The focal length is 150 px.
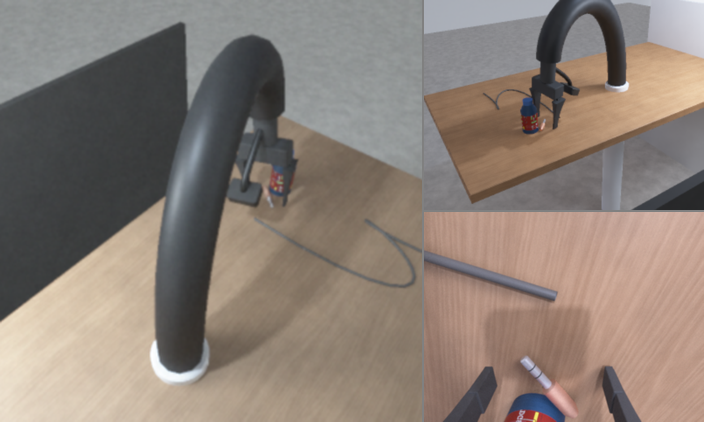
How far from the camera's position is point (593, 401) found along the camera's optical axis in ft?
0.412

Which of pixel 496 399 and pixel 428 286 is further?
pixel 496 399

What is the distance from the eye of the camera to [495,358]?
120mm

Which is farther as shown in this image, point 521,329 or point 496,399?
point 496,399

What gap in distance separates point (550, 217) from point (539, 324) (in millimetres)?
61

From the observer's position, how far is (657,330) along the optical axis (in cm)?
9.3

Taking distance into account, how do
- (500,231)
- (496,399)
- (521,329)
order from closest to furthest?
(500,231), (521,329), (496,399)

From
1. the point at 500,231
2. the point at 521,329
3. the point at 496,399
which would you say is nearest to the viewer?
the point at 500,231

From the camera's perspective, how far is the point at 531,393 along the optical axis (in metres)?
0.130

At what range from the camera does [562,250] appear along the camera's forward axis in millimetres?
81

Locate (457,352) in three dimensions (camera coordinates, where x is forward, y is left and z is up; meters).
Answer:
(0.122, 0.085, -0.028)

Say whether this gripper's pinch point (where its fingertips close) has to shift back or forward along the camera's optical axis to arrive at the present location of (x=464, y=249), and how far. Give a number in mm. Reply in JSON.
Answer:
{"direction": "back", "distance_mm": 21}

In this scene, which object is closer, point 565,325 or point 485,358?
point 565,325

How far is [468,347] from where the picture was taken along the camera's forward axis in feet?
0.388

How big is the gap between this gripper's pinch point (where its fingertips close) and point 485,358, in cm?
5.4

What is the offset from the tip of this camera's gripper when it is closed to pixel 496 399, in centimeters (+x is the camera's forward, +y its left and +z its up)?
(3.2, 5.1, -3.3)

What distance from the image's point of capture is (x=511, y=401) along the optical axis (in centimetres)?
13.9

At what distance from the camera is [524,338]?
108 millimetres

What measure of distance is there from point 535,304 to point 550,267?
0.081 feet

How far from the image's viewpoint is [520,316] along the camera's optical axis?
10.1 centimetres

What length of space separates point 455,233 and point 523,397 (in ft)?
0.408

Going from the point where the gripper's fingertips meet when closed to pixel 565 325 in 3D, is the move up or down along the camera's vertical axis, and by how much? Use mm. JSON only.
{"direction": "up", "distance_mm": 36}

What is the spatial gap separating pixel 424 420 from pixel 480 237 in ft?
0.700

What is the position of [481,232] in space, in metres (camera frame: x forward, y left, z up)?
(0.083, 0.044, 0.046)

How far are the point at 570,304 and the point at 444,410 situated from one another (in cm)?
17.6

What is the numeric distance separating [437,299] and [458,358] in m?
0.049

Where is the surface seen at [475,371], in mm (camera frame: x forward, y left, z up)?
(128, 74, -45)
